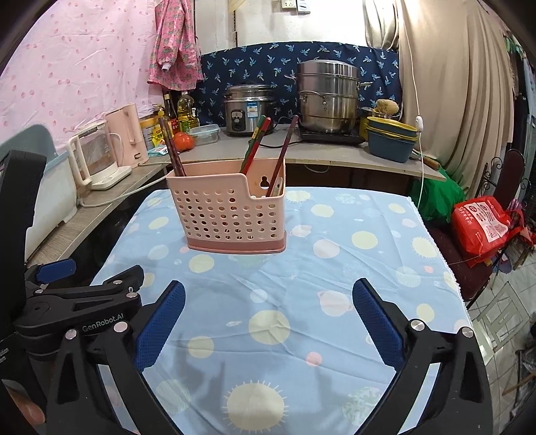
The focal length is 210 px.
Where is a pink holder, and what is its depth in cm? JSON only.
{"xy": [222, 219], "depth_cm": 32.3}
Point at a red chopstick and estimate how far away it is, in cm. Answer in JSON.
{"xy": [294, 119], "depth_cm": 29.3}
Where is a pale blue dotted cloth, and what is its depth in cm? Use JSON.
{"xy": [268, 345], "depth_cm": 22.3}
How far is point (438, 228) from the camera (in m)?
0.770
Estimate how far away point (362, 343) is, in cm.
20.9
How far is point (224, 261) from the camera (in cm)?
34.2
